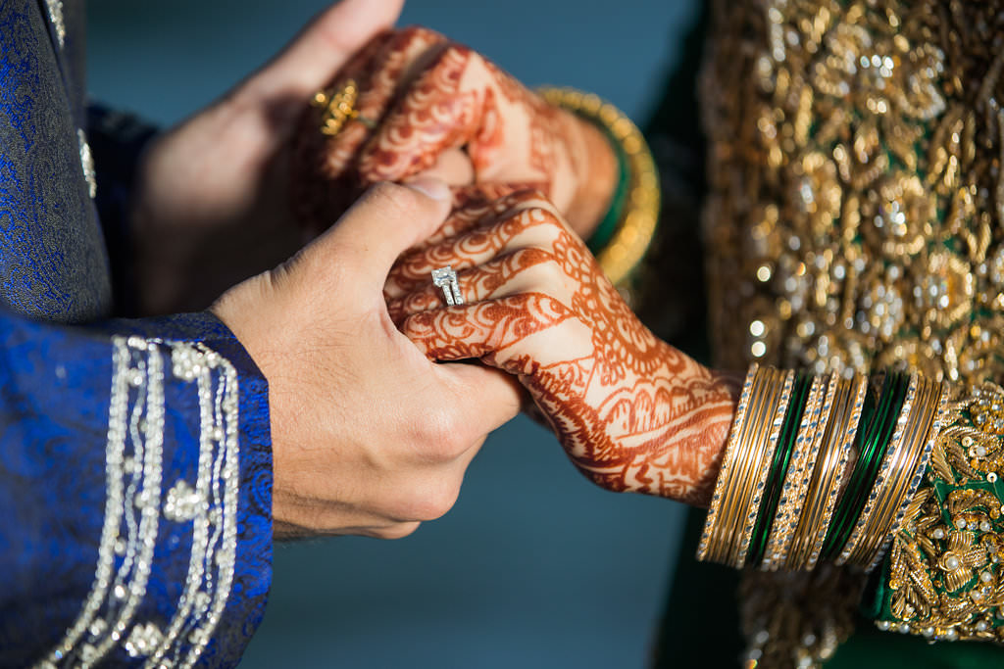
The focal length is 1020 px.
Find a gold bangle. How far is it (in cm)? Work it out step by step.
Pixel: (762, 463)
Opposite edges: (736, 568), (786, 371)
Span in pixels = sqrt((786 - 736)**2 + (568 - 371)**2) = 203 px
Actual span ~ 6.4 cm
Distance from the camera = focal length * actual span / span in pixels = 1020 * 6.4 / 203 = 32.2 cm
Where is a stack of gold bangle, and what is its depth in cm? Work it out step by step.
Pixel: (813, 465)
Opposite edges: (697, 555), (939, 385)
Span in pixels = sqrt((939 - 697)**2 + (555 - 385)**2) = 296 px
Actual span ~ 9.3 cm
Distance from the camera = focal length * actual span / span in pixels = 1020 * 9.3 / 296 = 32.0 cm
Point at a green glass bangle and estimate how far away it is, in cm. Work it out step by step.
Pixel: (778, 469)
Opposite edges: (752, 563), (804, 373)
Span in pixels = sqrt((804 - 752)**2 + (563 - 373)**2) = 197 px
Actual span ~ 6.3 cm
Distance from the camera = focal length * actual span / span in pixels = 1020 * 6.3 / 197 = 32.6 cm
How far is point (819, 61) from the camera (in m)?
0.387
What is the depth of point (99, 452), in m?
0.252
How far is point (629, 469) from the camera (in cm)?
32.5
